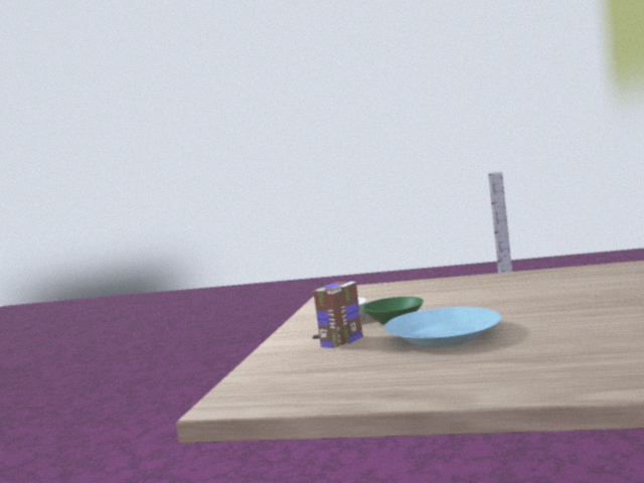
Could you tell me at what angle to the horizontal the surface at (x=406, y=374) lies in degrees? 0
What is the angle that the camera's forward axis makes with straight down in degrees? 83
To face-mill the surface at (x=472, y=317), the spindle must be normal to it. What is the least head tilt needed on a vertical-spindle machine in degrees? 31
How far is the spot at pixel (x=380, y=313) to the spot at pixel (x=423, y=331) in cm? 9.4
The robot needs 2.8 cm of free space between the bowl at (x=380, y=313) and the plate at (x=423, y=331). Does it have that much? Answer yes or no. no
